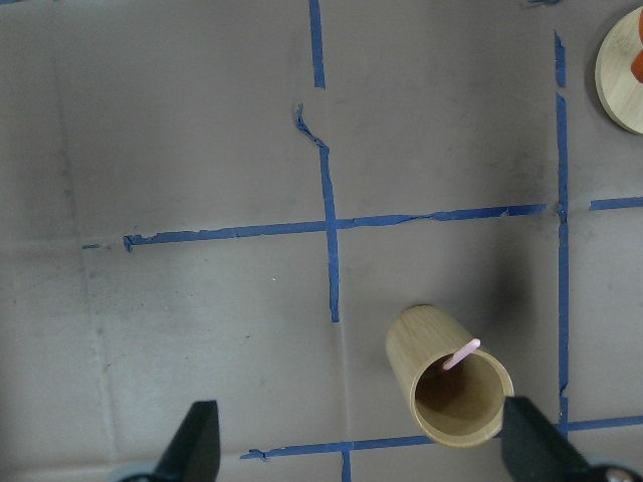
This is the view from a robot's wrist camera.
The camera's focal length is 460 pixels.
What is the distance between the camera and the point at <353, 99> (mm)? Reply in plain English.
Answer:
Relative to the camera, the point at <353, 99> sits at a depth of 452 millimeters.
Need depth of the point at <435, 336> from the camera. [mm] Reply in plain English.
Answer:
The z-distance from the camera to the point at <435, 336> is 385 millimeters.
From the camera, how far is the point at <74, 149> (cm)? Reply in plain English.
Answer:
In this image, the depth of the point at <74, 149> is roughly 45.2 centimeters.
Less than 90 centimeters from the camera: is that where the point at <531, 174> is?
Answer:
Yes.
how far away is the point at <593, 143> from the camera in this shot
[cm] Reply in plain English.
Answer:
The depth of the point at <593, 143> is 46.4 centimeters.
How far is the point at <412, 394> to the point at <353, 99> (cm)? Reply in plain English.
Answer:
A straight line from the point at <412, 394> to the point at <353, 99> would be 27.5 centimeters long.
